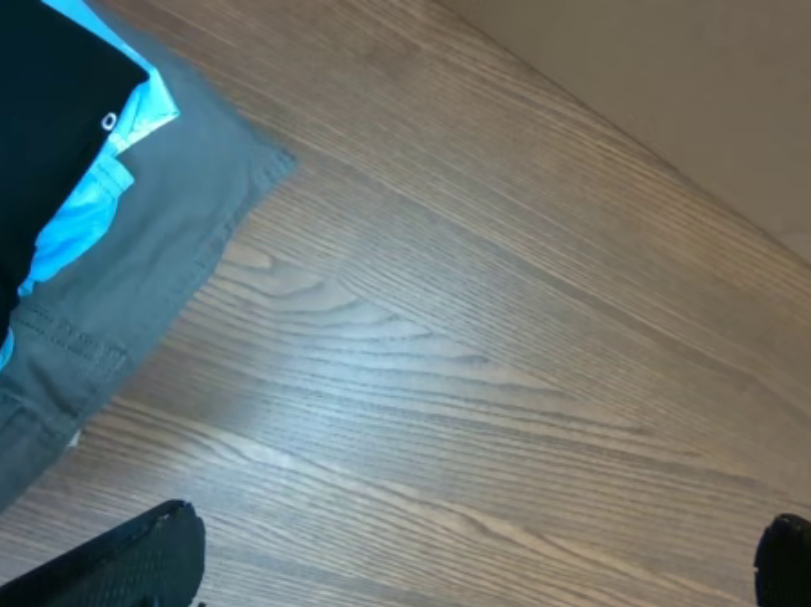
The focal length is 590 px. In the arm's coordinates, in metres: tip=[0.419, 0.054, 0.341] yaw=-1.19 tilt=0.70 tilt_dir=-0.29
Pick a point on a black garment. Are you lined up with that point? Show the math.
Black garment: pixel (18, 82)
Where the gripper would land if lowered straight down: (248, 404)
Error right in the picture ≈ -0.117 m
Error up in the picture ≈ 0.155 m
Picture right, in the arm's axes = (cos(yaw), sin(yaw)) = (cos(-1.19), sin(-1.19)) = (0.372, -0.928)
Picture up, in the arm's axes = (-sin(yaw), cos(yaw)) = (0.928, 0.372)
Move = error right · picture right + error up · picture up = -0.117 · (0.372, -0.928) + 0.155 · (0.928, 0.372) = (0.100, 0.166) m
Target = tip + move = (0.419, 0.054) + (0.100, 0.166) = (0.519, 0.220) m
Length of the move = √(0.100² + 0.166²) = 0.194 m
Lined up (within 0.02 m)? 0.194 ≥ 0.02, so no
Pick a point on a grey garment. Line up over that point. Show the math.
Grey garment: pixel (94, 317)
Where the gripper would land if lowered straight down: (248, 404)
Error right in the picture ≈ -0.087 m
Error up in the picture ≈ 0.052 m
Picture right, in the arm's axes = (cos(yaw), sin(yaw)) = (cos(-1.19), sin(-1.19)) = (0.372, -0.928)
Picture up, in the arm's axes = (-sin(yaw), cos(yaw)) = (0.928, 0.372)
Move = error right · picture right + error up · picture up = -0.087 · (0.372, -0.928) + 0.052 · (0.928, 0.372) = (0.016, 0.100) m
Target = tip + move = (0.419, 0.054) + (0.016, 0.100) = (0.435, 0.154) m
Length of the move = √(0.016² + 0.100²) = 0.101 m
Lined up before the move (within 0.02 m)? 0.101 ≥ 0.02, so no
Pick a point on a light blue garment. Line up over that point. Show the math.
Light blue garment: pixel (82, 219)
Where the gripper would land if lowered straight down: (248, 404)
Error right in the picture ≈ -0.094 m
Error up in the picture ≈ 0.103 m
Picture right, in the arm's axes = (cos(yaw), sin(yaw)) = (cos(-1.19), sin(-1.19)) = (0.372, -0.928)
Picture up, in the arm's axes = (-sin(yaw), cos(yaw)) = (0.928, 0.372)
Move = error right · picture right + error up · picture up = -0.094 · (0.372, -0.928) + 0.103 · (0.928, 0.372) = (0.061, 0.126) m
Target = tip + move = (0.419, 0.054) + (0.061, 0.126) = (0.480, 0.180) m
Length of the move = √(0.061² + 0.126²) = 0.140 m
Lined up before the move (within 0.02 m)? 0.140 ≥ 0.02, so no
